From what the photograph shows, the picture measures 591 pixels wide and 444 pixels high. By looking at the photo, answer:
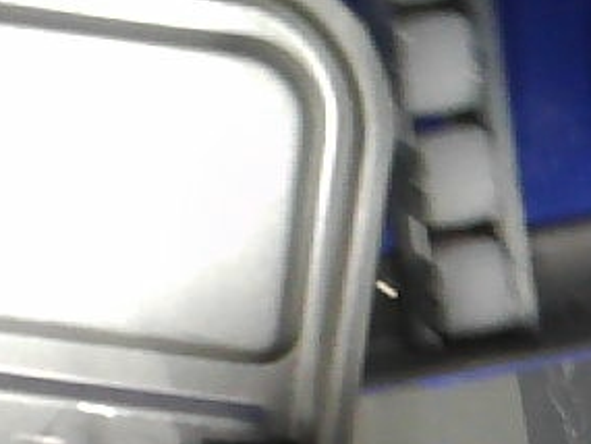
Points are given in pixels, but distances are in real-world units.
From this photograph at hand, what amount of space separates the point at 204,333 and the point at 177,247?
1.1 centimetres

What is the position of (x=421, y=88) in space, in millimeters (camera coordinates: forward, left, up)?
(298, -37, 39)

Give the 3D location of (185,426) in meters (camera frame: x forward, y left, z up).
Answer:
(0.129, 0.014, -0.026)

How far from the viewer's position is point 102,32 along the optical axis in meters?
0.12

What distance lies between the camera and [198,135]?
121 millimetres

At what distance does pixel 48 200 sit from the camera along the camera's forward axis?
124 mm

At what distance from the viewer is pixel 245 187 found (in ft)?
0.40

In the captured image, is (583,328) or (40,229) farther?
(583,328)

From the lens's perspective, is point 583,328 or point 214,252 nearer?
point 214,252

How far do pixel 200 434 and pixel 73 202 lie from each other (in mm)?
33

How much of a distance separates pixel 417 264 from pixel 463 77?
57mm

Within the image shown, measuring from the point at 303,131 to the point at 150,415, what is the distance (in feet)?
0.13

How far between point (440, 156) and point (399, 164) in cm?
1.2

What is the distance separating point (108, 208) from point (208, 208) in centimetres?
1.2

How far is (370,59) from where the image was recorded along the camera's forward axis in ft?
0.39

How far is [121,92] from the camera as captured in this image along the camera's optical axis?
4.83 inches

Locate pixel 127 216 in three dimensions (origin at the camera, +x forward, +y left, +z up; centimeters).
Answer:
(12.2, 2.0, 0.1)

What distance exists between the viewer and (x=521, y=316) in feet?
1.00

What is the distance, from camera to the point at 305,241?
0.12 meters

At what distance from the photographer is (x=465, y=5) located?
297 mm

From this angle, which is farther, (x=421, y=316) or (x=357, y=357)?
(x=421, y=316)
